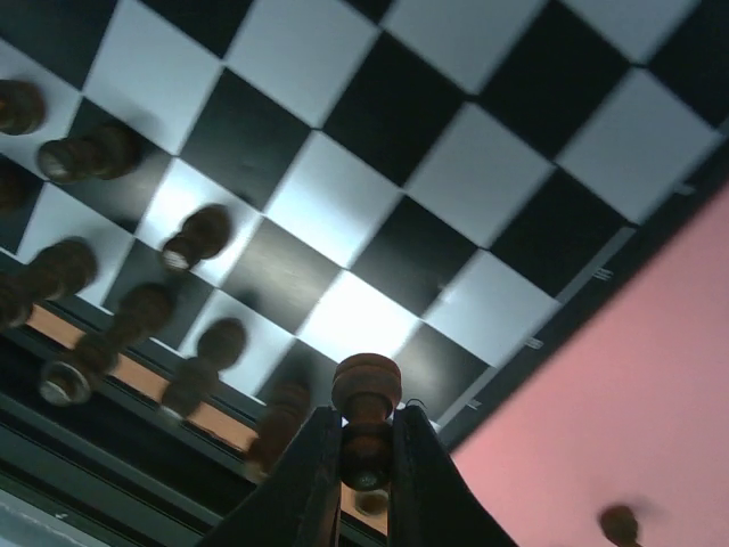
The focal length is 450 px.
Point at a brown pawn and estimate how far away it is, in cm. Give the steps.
Location: (64, 267)
Endpoints: (30, 262), (51, 298)
Size in pixels = √((51 - 30)² + (298 - 262)²) = 42 px
Physical size ≈ 1.3 cm
Depth = focal length × physical size / size in pixels = 450 × 1.3 / 42 = 13.9 cm
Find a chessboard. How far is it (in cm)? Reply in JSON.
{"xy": [434, 173], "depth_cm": 13.4}
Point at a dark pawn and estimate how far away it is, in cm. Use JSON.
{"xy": [203, 236], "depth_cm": 13.1}
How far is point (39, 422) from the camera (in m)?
0.20
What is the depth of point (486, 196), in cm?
13.5
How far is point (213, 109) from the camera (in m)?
0.13
